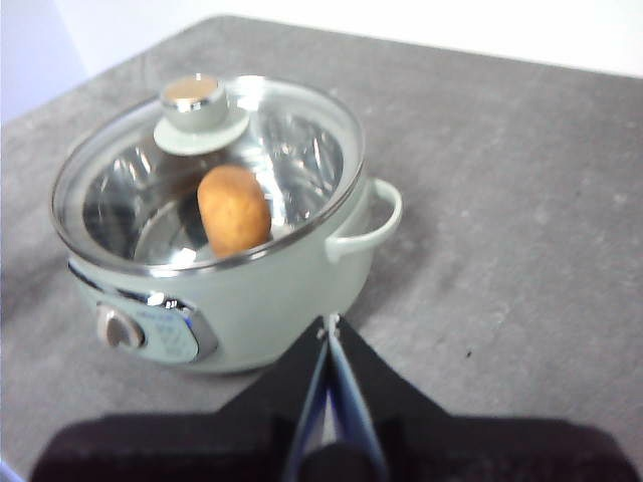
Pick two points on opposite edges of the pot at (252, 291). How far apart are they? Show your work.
True span ≈ 22.4 cm
Edges: (88, 301), (362, 142)
Span in pixels = √((362 - 88)² + (301 - 142)²) = 317 px
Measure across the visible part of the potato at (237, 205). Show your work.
True span ≈ 5.1 cm
Edges: (202, 218), (263, 197)
Span in pixels = √((263 - 202)² + (218 - 197)²) = 65 px
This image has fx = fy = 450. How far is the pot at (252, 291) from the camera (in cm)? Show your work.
Depth = focal length · true span / span in pixels = 450 · 22.4 / 317 = 31.8 cm
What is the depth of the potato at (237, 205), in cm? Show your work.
Depth = focal length · true span / span in pixels = 450 · 5.1 / 65 = 35.3 cm
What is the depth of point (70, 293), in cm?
45.4
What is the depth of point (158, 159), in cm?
40.1
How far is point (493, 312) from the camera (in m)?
0.39
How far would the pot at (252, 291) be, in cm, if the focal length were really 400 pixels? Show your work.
Depth = focal length · true span / span in pixels = 400 · 22.4 / 317 = 28.3 cm
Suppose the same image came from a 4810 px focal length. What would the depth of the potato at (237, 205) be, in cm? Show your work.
Depth = focal length · true span / span in pixels = 4810 · 5.1 / 65 = 377.4 cm
